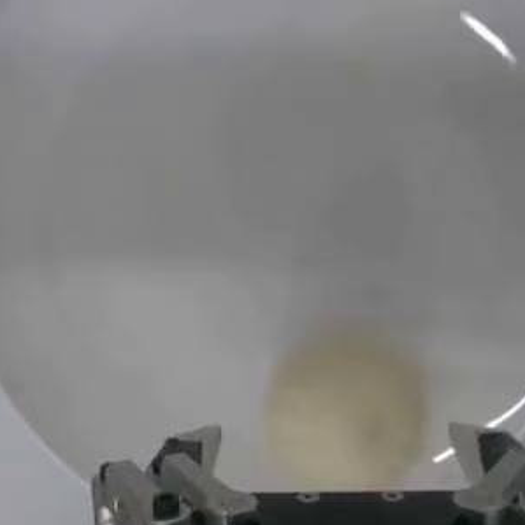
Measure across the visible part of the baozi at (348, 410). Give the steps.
Real size ~ 8.6 cm
Endpoints: (266, 410), (425, 410)
Size in pixels = 425 - 266 = 159 px
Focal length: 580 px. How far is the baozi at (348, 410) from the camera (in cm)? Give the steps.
Distance = focal length * real size / size in pixels = 580 * 8.6 / 159 = 31.4 cm
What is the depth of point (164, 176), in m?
0.282
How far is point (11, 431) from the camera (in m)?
0.289
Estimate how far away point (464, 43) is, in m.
0.284
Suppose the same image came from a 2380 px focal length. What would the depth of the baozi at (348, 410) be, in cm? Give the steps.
Distance = focal length * real size / size in pixels = 2380 * 8.6 / 159 = 128.7 cm
